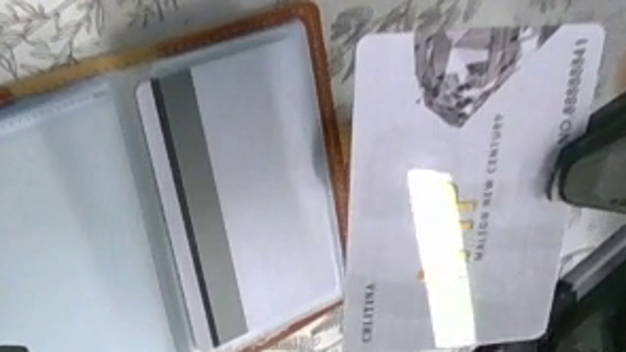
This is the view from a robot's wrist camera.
Sliding the whitish-grey credit card over to the wallet would move it in the image in this vertical direction: down.
The wallet, as compared with the whitish-grey credit card, is found further to the left in the image.
